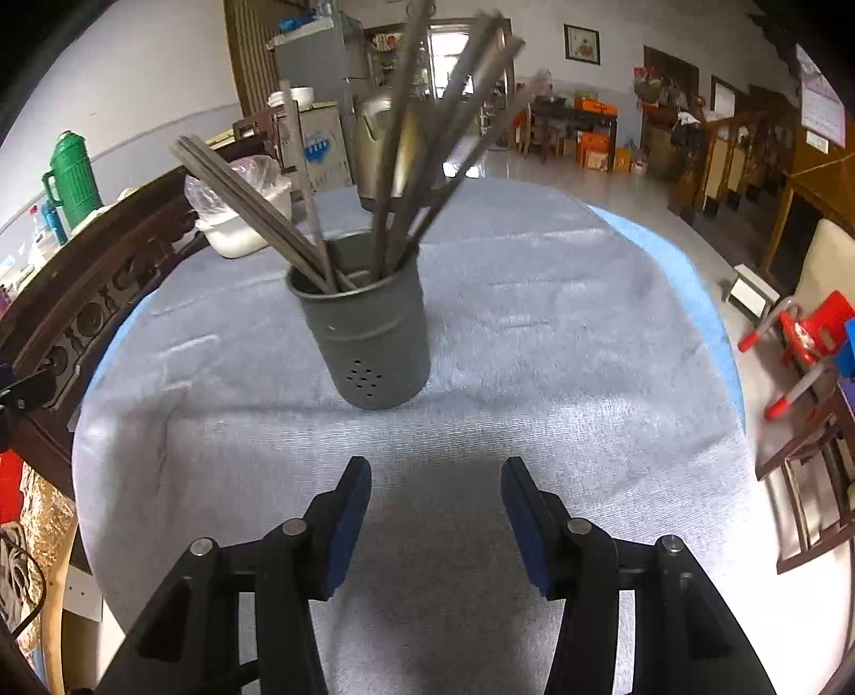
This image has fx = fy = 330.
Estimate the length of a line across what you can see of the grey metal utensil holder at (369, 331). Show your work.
Actual size ≈ 6.9 cm
Opposite edges: (317, 345), (422, 294)
Size in pixels = √((422 − 317)² + (345 − 294)²) = 117 px
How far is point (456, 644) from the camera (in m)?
0.125
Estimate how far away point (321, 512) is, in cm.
8.5
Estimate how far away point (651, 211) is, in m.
2.143
